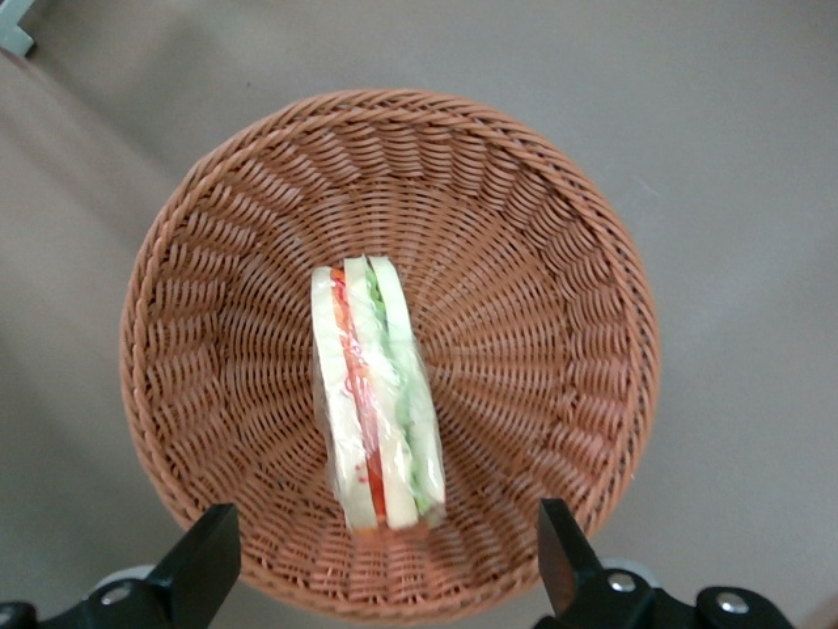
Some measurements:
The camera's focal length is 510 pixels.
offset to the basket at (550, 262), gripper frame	right: 9.1 cm, up: 6.3 cm and forward: 15.7 cm
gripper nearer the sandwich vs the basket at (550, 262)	sandwich
